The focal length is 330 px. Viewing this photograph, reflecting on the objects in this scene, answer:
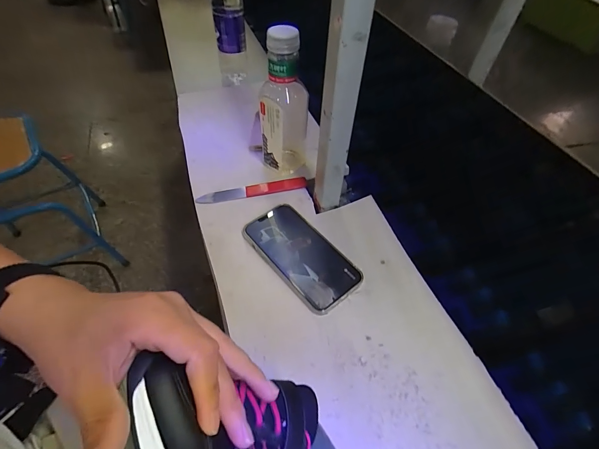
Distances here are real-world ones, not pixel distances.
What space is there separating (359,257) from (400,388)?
0.159 meters

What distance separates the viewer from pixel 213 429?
19.7cm

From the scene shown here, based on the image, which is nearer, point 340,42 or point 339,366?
point 340,42

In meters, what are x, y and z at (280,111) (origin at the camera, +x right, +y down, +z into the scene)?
(-0.026, -0.156, 0.459)

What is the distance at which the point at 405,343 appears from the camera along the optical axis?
374mm

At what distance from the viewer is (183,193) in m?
1.479

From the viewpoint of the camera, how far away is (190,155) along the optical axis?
55.8 centimetres

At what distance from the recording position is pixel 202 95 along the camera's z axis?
2.277ft

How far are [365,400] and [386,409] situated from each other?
0.85 inches

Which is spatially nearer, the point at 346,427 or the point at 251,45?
the point at 346,427

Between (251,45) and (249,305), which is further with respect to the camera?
(251,45)

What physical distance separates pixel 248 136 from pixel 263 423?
466 mm

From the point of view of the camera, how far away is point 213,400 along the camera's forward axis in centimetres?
19.8

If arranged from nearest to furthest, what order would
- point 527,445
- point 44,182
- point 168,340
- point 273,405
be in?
point 168,340 < point 273,405 < point 527,445 < point 44,182

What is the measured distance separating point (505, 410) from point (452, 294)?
176 millimetres

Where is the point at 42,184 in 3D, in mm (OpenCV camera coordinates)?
(-1122, -175, 1455)

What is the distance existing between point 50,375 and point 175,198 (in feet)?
4.435

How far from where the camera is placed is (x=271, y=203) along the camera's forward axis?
489mm

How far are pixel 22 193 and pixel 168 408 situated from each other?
169.1cm

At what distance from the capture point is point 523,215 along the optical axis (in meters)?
0.540

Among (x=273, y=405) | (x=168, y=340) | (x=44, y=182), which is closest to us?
(x=168, y=340)

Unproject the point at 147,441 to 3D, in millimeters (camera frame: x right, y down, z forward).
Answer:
(-85, 121, 186)

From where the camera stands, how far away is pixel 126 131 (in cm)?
182.1
